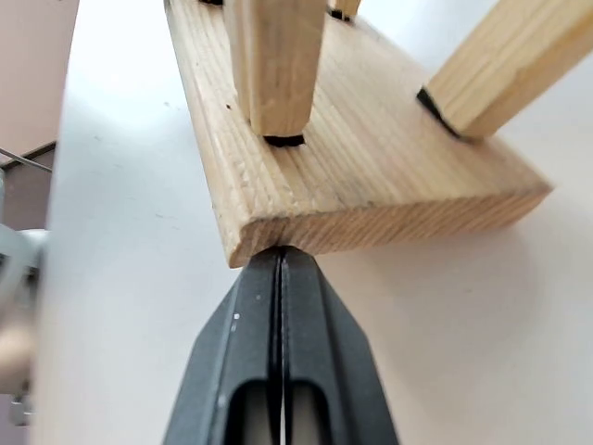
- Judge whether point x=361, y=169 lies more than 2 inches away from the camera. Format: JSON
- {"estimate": true}
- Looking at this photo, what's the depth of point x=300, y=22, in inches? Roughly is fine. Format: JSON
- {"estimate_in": 3}
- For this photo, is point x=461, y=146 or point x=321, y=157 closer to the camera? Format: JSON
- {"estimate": "point x=321, y=157"}
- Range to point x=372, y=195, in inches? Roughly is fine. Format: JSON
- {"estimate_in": 4}
